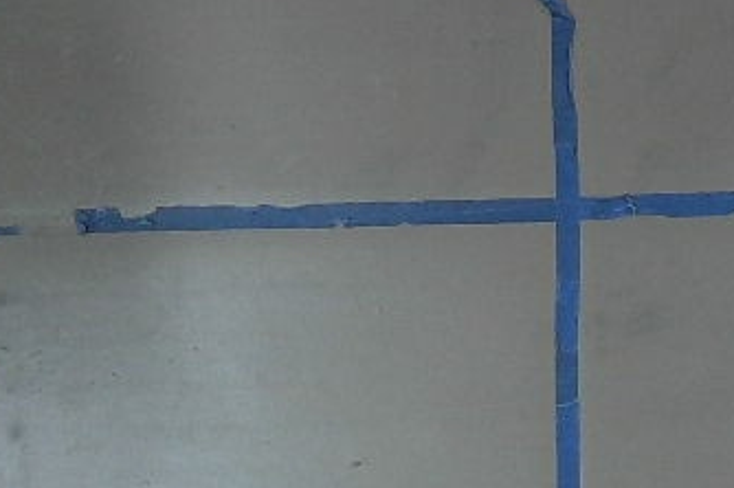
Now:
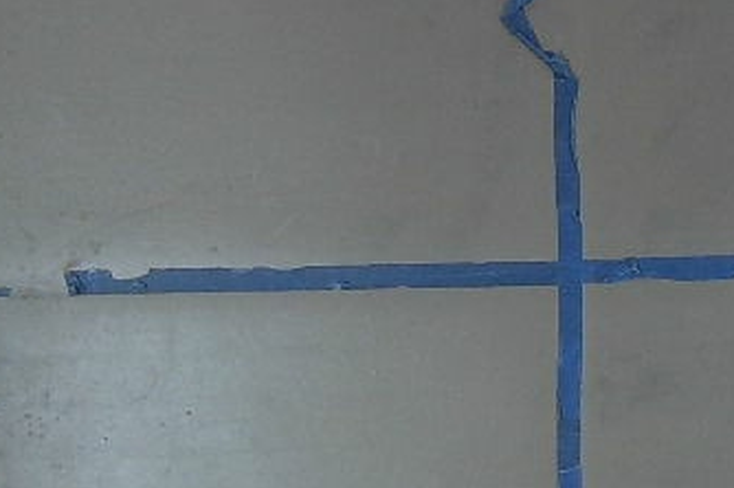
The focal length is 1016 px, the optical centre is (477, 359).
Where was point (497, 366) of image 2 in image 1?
[497, 301]
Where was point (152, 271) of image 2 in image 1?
[159, 209]
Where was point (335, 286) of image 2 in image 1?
[337, 223]
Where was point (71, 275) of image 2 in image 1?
[80, 214]
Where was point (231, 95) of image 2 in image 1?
[236, 35]
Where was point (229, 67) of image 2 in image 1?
[234, 7]
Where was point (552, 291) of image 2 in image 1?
[550, 227]
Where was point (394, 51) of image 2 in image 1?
out of view
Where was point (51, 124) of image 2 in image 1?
[60, 64]
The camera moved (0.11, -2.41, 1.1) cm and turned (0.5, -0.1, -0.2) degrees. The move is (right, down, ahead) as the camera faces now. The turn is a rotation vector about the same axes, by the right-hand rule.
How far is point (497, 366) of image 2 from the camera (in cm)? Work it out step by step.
Match in image 1: (497, 301)
Lens distortion: small
Without the rotation = (497, 301) rotated by (-0.5, 0.1, 0.2) degrees = (499, 310)
Disparity in y = 310 − 366 = -56 px
Pixels from centre = 310 − 359 = -49 px
Depth = (focal length × move down − pixels from centre × move ahead) ÷ disparity = (1016 × (-2.41) − (-49) × 1.1) ÷ (-56) = (-2448.56 − (-53.9)) ÷ (-56) = -2394.66 ÷ (-56) = 42.8 cm
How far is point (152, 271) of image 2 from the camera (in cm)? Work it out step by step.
Match in image 1: (159, 209)
Lens distortion: small
Without the rotation = (159, 209) rotated by (-0.5, 0.1, 0.2) degrees = (162, 217)
Disparity in y = 217 − 271 = -54 px
Pixels from centre = 217 − 359 = -142 px
Depth = (focal length × move down − pixels from centre × move ahead) ÷ disparity = (1016 × (-2.41) − (-142) × 1.1) ÷ (-54) = (-2448.56 − (-156.2)) ÷ (-54) = -2292.36 ÷ (-54) = 42.5 cm
